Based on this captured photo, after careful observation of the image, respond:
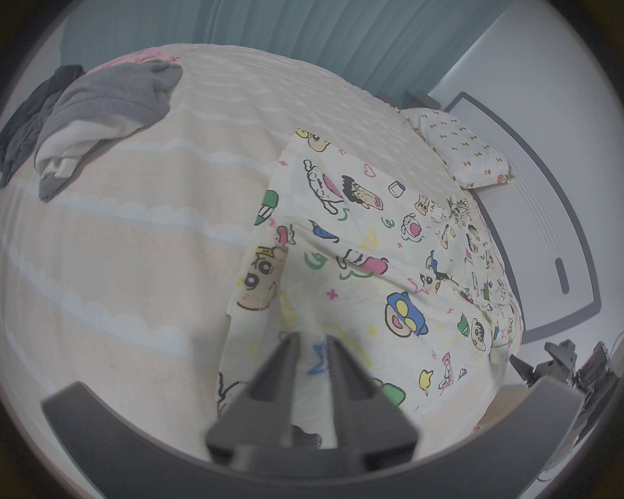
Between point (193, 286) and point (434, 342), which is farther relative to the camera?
point (434, 342)

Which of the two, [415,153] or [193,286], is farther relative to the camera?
[415,153]

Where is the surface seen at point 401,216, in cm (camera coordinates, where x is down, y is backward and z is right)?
(-4.5, -21.1, 12.4)

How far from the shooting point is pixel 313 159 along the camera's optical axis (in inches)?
6.89

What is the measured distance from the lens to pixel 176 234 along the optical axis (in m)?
0.094

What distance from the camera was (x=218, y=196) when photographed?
120mm

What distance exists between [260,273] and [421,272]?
150mm

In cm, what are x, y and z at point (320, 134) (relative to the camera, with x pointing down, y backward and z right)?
(-17.2, -22.3, 1.5)

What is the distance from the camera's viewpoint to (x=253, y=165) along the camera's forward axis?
144 millimetres

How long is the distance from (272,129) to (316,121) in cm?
9.8

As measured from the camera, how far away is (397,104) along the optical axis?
1012 mm

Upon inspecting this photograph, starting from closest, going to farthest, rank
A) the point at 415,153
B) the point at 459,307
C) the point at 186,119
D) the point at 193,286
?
the point at 193,286
the point at 186,119
the point at 459,307
the point at 415,153

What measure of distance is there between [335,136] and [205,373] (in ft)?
1.038

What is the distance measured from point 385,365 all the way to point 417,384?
41mm

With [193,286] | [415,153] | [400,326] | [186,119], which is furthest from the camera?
[415,153]

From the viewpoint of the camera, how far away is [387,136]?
0.374 m

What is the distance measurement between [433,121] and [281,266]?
1.171 metres

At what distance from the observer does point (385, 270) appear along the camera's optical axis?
4.62 inches

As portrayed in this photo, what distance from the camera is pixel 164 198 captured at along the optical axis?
3.90 inches

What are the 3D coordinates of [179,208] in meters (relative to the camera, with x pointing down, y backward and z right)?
(-0.030, -0.101, -0.094)

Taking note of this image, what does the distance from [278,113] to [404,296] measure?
0.944ft

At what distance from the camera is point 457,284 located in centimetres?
17.7

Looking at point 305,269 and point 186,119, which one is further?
point 186,119
